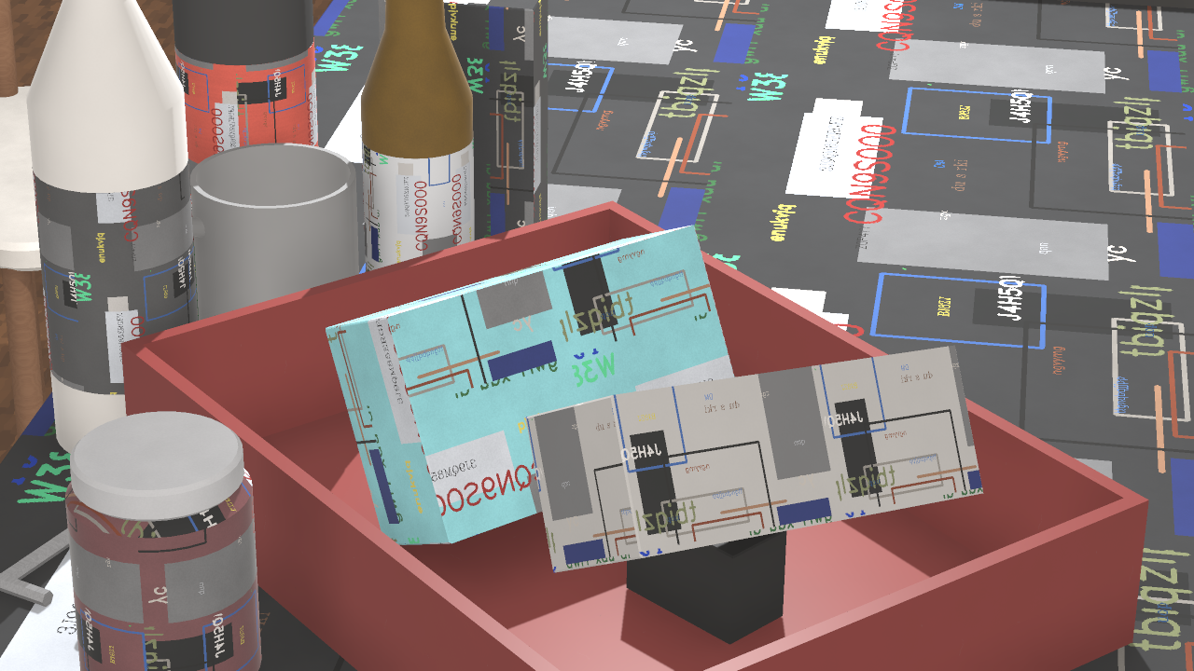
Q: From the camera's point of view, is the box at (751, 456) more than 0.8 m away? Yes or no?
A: yes
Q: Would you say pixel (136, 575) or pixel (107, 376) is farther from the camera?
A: pixel (107, 376)
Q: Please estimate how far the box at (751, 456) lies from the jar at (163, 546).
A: 0.25 m
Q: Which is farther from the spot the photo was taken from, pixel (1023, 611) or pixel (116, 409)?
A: pixel (116, 409)
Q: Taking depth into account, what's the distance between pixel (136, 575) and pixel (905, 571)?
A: 0.37 m
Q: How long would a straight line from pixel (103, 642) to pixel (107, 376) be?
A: 0.22 m
